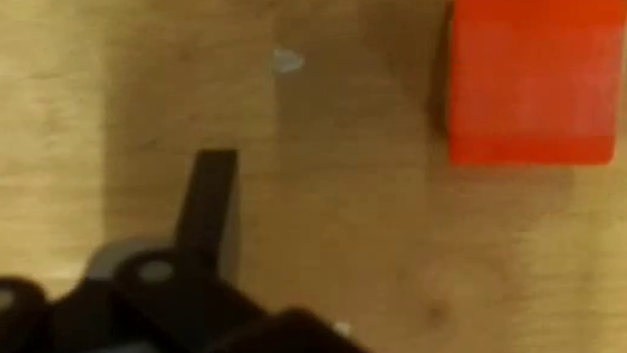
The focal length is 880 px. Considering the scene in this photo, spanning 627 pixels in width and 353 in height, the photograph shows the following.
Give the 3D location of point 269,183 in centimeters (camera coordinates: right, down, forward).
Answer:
(-1.1, 0.1, 22.2)

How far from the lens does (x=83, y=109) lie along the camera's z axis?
0.212m

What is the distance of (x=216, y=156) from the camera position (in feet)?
0.498

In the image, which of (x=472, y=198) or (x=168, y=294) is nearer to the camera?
(x=168, y=294)

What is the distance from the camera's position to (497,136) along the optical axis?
19.6cm

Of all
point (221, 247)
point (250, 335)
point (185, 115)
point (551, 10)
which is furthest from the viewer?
point (185, 115)

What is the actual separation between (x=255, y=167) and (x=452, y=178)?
0.168 feet

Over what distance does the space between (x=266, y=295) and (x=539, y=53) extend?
0.299 ft

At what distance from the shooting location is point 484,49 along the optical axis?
0.193 metres

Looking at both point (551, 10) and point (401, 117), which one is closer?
point (551, 10)

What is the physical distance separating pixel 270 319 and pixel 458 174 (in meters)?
0.139

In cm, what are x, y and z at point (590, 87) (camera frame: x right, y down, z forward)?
(6.2, -2.0, 19.7)

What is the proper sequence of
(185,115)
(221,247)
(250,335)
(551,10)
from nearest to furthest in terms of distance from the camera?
(250,335) < (221,247) < (551,10) < (185,115)

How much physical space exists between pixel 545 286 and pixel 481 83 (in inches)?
2.82

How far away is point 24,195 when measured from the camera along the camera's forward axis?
0.701 ft

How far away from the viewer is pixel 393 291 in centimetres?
23.2

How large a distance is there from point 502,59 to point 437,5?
0.113ft

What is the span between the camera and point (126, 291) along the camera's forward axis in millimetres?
112

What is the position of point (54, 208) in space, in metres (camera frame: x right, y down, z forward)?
(-0.063, 0.008, 0.215)

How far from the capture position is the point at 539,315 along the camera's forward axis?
23.9 centimetres

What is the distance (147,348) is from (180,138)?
112mm

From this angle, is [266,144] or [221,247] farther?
[266,144]

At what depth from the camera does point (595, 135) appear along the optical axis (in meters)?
0.199
